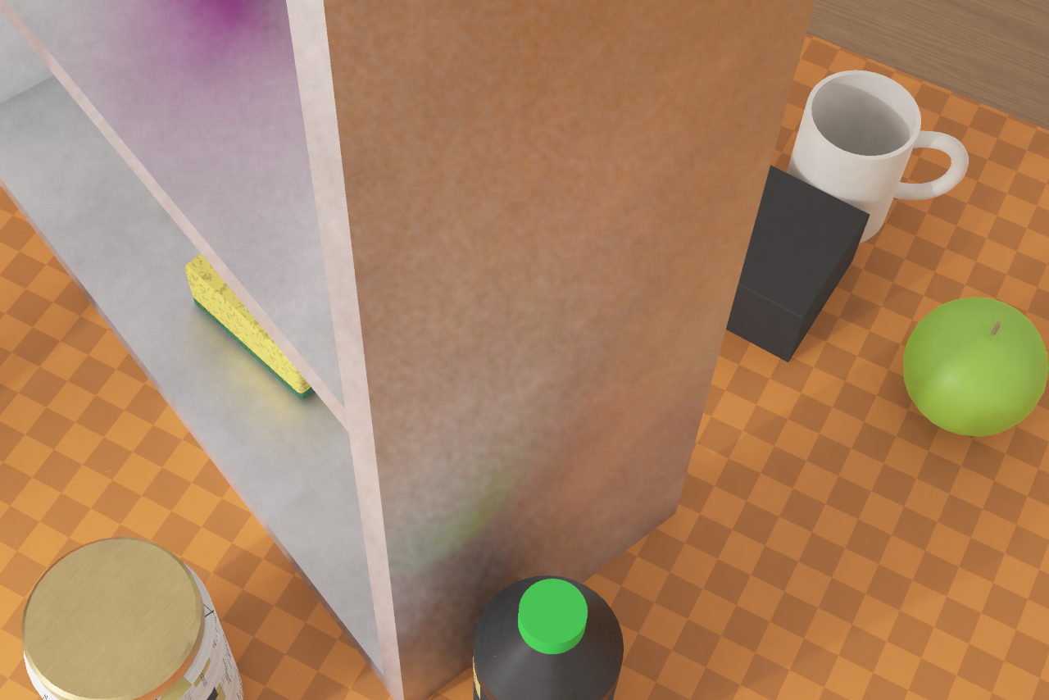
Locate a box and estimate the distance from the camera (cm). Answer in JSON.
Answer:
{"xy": [792, 262], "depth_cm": 88.4}

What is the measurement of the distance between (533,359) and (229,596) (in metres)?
0.325

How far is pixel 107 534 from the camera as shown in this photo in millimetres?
840

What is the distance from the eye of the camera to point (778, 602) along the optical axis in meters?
0.831

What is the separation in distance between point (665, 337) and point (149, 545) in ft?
0.830

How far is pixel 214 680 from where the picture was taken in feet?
2.347

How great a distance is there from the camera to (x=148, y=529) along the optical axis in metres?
0.841

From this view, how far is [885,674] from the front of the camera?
0.812 m

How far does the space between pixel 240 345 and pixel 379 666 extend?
0.209 metres

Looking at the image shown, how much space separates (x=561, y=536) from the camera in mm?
749

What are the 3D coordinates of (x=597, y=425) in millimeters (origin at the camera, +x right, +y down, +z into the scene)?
(31, 32, 668)

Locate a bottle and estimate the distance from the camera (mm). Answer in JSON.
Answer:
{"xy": [547, 643], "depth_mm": 666}

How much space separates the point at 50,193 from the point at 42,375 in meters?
0.119

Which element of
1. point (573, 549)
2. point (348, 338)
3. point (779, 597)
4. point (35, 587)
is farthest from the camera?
point (779, 597)

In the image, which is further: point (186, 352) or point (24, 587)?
point (186, 352)

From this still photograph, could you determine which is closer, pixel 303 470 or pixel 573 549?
pixel 573 549

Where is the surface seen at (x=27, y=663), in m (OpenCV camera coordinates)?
(-0.222, 0.140, 0.690)

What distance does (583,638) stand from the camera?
0.687m

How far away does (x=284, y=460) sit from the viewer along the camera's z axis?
84.6 cm
